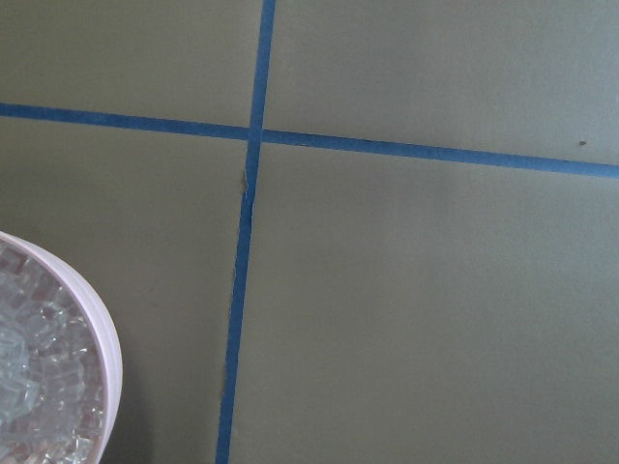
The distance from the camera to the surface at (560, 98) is 35.7 cm.
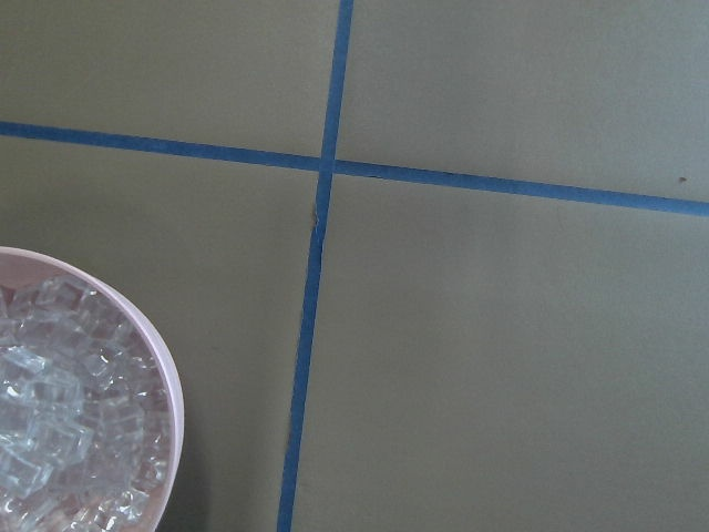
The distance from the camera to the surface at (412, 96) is 37.4 cm.
